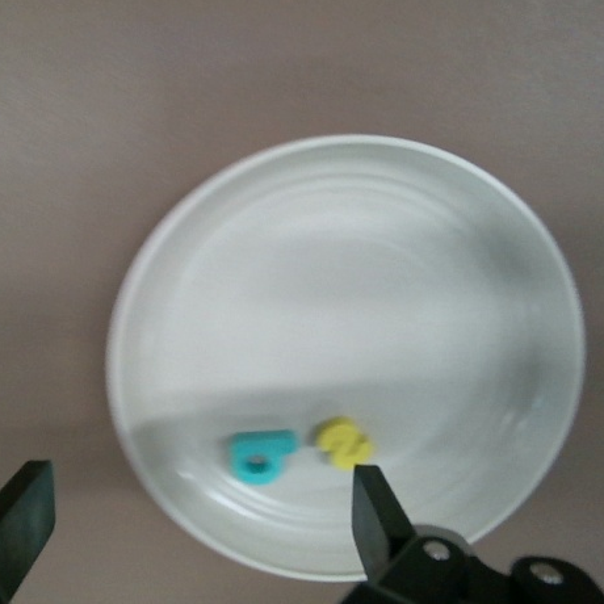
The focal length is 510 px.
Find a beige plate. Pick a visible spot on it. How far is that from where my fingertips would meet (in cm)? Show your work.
Where the fingertips would meet: pixel (207, 475), depth: about 16.4 cm
Beige plate: pixel (342, 275), depth: about 22.7 cm
Ahead = object depth - fingertip depth = 22.7 - 16.4 = 6.3 cm
Right of the fingertips: about 5.6 cm
Down from the fingertips: about -6.7 cm
Total distance = sqrt(ahead^2 + right^2 + down^2) = sqrt(6.3^2 + 5.6^2 + (-6.7)^2) = 10.8 cm
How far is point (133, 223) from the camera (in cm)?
22.7
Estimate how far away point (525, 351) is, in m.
0.224
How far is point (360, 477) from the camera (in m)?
0.137
